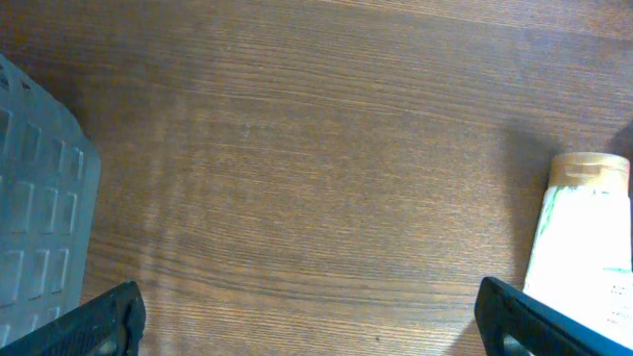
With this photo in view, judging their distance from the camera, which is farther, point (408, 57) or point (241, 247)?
point (408, 57)

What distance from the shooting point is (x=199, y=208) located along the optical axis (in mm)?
280

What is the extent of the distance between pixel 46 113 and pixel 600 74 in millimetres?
463

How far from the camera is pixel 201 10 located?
12.46 inches

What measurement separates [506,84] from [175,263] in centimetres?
33.6

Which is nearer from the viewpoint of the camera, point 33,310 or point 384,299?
point 33,310

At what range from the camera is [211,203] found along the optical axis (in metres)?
0.28

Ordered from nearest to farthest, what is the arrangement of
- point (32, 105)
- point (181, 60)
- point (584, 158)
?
point (32, 105)
point (584, 158)
point (181, 60)

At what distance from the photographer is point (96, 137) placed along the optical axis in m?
0.29

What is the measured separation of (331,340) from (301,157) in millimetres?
151

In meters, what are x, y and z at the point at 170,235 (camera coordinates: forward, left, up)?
(0.275, 0.120, -0.047)

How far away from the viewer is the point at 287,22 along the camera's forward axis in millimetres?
319

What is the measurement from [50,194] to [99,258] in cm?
7.8

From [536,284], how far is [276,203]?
0.712ft

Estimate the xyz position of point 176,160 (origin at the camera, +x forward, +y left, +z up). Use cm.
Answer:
(28.7, 12.0, 1.5)

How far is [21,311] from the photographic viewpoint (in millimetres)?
191

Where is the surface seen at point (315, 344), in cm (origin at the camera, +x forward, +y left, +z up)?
(26.5, 0.1, -13.1)

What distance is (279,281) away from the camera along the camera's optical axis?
0.27 metres

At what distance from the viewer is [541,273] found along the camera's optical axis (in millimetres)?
261

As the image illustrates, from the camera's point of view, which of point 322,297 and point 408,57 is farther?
point 408,57

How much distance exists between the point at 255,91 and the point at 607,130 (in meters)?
0.33

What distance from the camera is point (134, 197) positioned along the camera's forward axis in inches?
10.98

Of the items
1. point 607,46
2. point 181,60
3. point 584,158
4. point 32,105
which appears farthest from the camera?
point 607,46
